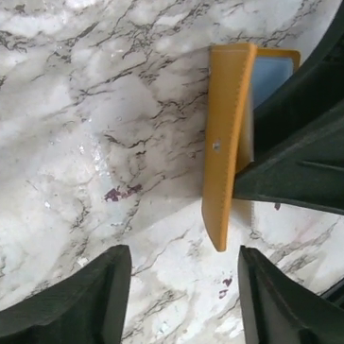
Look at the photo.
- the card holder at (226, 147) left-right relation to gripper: Right
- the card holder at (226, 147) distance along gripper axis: 59 mm
